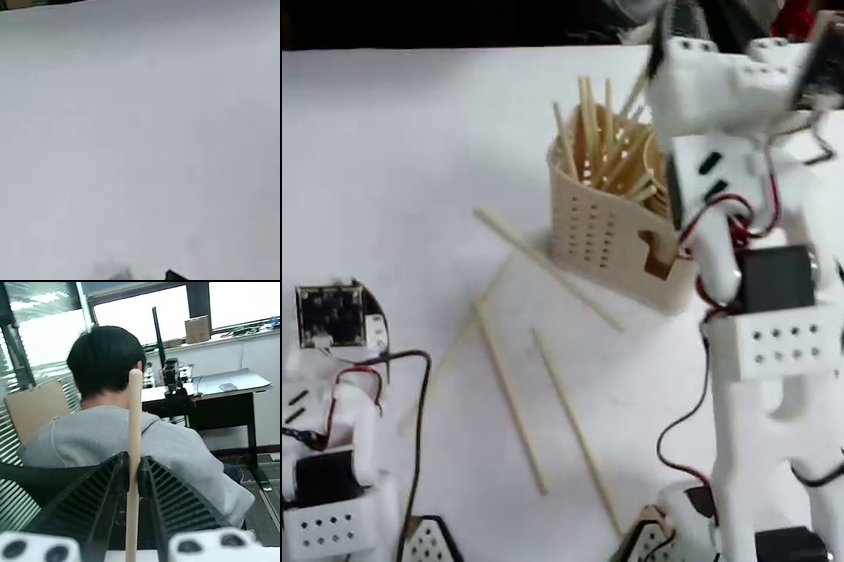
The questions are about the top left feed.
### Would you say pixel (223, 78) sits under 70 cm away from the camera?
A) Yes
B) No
A

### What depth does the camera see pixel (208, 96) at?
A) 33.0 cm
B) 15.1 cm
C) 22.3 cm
A

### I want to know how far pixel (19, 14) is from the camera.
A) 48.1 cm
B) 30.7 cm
A

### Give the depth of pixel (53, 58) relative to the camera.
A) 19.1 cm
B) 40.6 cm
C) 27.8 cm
B

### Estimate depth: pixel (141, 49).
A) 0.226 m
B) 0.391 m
B

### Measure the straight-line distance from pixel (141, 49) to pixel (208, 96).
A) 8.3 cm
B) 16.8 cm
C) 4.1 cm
A

